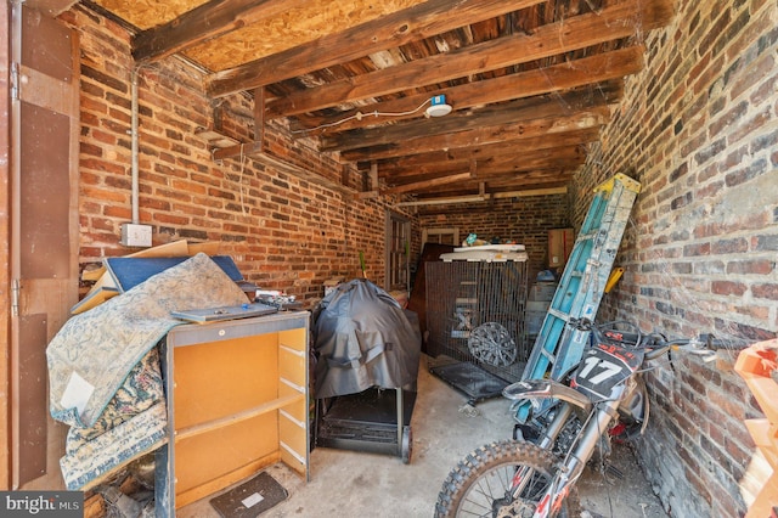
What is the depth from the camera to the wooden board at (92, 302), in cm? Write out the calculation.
Edge pixels: (71, 312), (115, 288)
Physical span parallel to the image plane ≈ 27.0 cm
Apparent span = √((115 − 71)² + (312 − 288)²) = 50 px
Focal length ≈ 320 px
Depth = focal length × physical span / apparent span = 320 × 27.0 / 50 = 172.8 cm
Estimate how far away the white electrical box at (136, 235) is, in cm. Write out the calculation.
Edge pixels: (120, 235), (152, 235)
Physical span parallel to the image plane ≈ 19.8 cm
Apparent span = 152 − 120 = 32 px
Depth = focal length × physical span / apparent span = 320 × 19.8 / 32 = 198.0 cm
